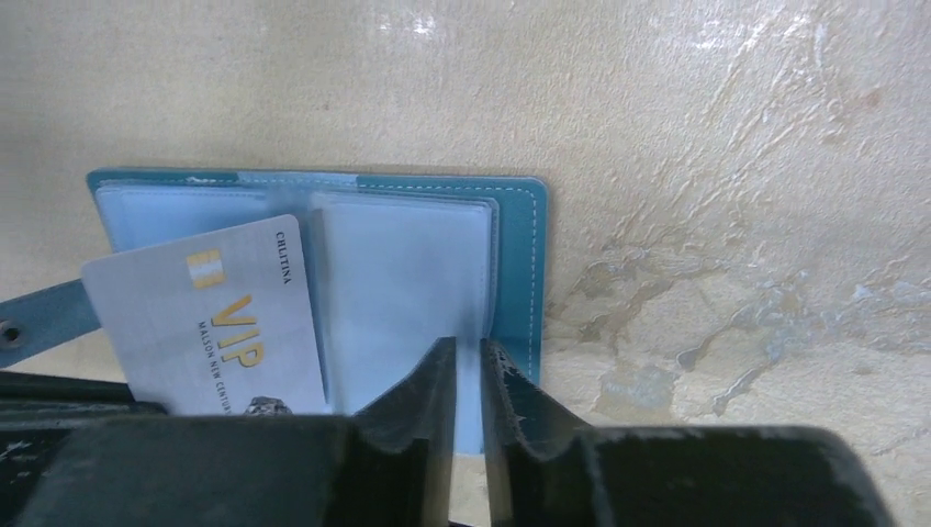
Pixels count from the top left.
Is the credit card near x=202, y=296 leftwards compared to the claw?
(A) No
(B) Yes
B
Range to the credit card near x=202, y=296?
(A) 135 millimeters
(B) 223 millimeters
A
